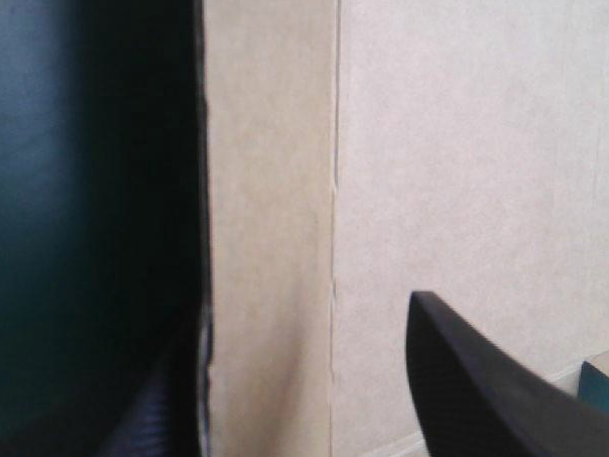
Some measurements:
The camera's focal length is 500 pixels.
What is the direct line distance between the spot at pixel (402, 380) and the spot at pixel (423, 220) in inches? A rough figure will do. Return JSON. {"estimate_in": 3}
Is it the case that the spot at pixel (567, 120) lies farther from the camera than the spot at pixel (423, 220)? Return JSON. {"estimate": true}
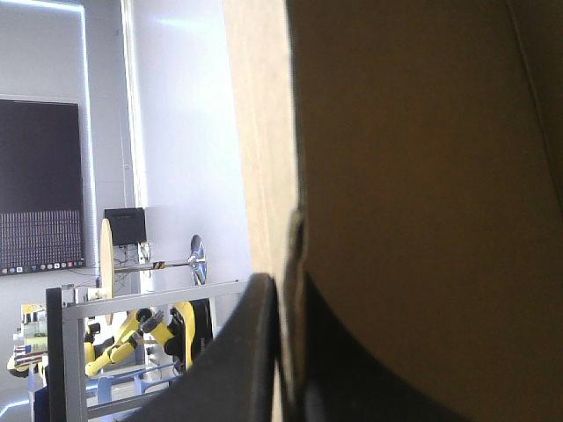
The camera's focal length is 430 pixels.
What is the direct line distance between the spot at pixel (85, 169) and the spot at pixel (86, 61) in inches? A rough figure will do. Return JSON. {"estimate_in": 42}
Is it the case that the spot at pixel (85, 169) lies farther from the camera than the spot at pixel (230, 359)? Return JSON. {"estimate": true}
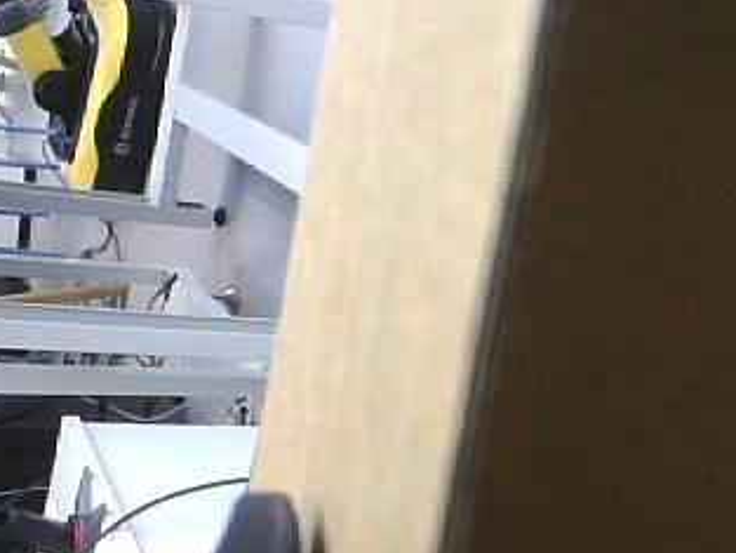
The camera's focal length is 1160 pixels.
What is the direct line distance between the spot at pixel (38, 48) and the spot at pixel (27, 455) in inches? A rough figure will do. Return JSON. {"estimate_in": 46}
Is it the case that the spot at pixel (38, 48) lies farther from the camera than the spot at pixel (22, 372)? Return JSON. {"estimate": true}
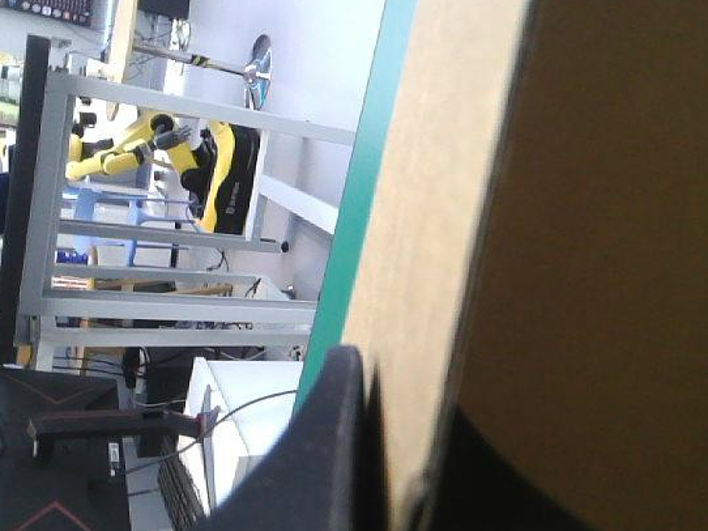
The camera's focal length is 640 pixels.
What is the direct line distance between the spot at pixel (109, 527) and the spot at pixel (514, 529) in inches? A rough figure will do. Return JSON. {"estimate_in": 59}
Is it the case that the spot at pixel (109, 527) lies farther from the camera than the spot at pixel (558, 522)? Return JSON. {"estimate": true}
